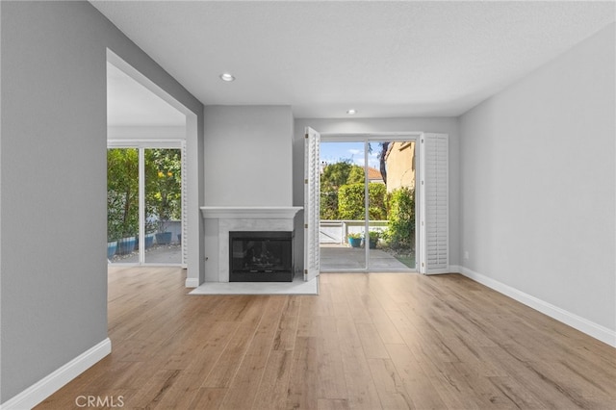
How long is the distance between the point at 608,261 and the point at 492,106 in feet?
8.09

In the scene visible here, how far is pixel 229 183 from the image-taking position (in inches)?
188

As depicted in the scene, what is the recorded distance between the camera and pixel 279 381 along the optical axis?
2.10m

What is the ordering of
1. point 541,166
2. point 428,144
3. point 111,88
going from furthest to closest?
point 428,144 > point 111,88 > point 541,166

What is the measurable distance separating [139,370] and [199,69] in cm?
287

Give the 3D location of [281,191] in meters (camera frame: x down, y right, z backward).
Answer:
(-0.20, -0.39, -4.77)

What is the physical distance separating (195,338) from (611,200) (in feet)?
12.1

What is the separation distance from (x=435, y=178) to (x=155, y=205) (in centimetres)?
506

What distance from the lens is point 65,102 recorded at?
6.83ft

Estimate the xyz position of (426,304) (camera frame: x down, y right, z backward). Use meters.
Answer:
(1.14, 1.36, -3.74)

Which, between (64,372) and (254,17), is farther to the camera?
(254,17)

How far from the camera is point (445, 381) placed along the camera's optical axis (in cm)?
210

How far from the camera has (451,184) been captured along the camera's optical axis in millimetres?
5449

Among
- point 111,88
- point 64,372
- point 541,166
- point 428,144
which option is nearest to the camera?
point 64,372

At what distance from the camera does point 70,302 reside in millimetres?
2111

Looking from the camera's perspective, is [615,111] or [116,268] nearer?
[615,111]

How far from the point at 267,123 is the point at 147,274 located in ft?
10.4

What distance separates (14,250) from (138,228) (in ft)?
15.5

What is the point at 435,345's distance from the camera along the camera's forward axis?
8.71 feet

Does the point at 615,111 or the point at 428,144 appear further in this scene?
the point at 428,144

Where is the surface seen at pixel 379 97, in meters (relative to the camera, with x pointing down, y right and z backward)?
(-1.44, 0.96, -4.40)

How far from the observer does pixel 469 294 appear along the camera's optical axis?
412 cm

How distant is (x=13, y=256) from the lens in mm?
1730
